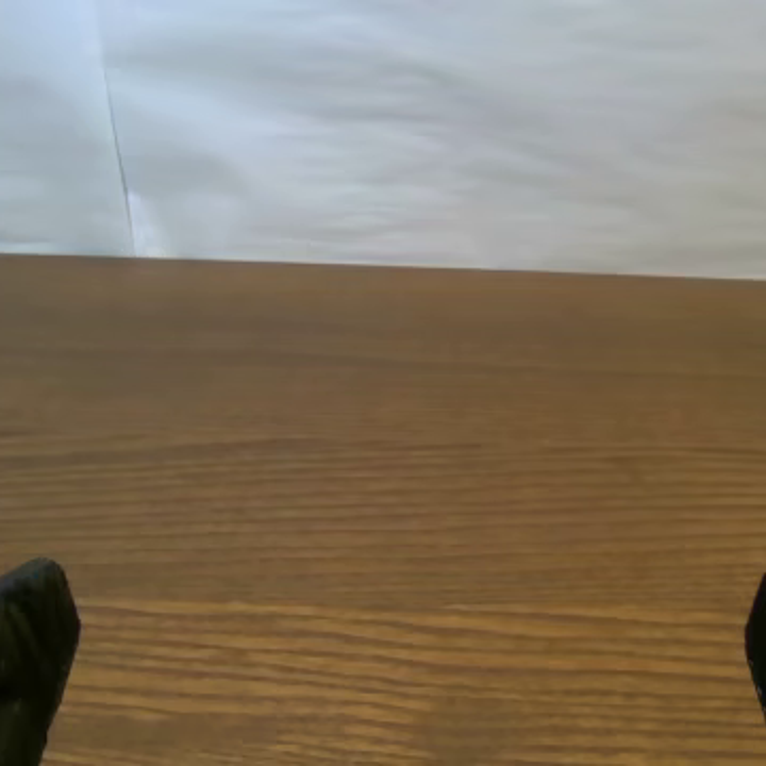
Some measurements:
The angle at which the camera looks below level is 32°.
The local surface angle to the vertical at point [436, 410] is 90°.
